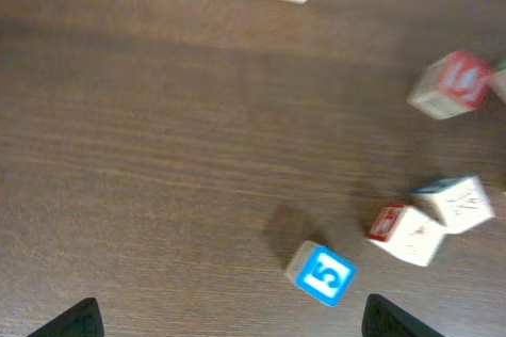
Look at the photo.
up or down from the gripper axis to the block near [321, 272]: down
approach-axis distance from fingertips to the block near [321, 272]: 10.5 centimeters
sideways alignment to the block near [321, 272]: 5.5 centimeters right
